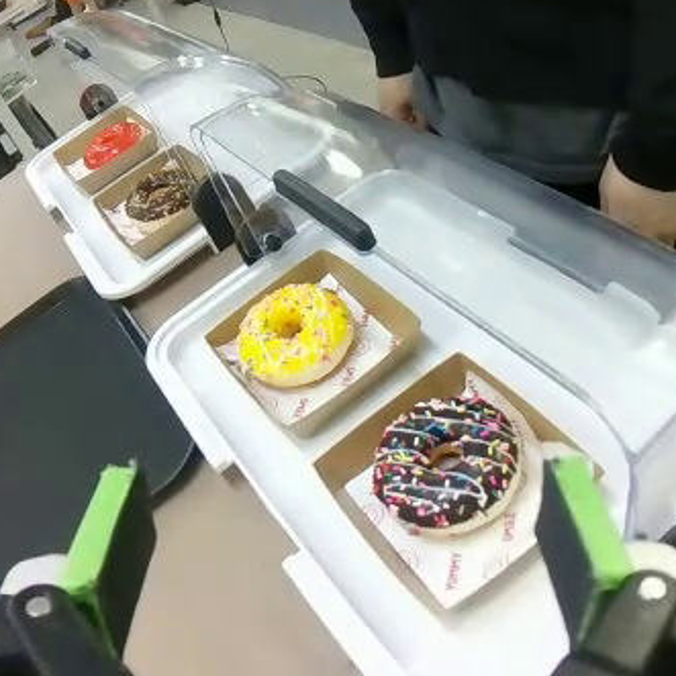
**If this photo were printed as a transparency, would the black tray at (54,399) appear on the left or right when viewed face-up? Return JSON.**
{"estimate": "left"}

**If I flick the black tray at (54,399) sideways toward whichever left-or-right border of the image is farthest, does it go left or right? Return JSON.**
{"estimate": "right"}

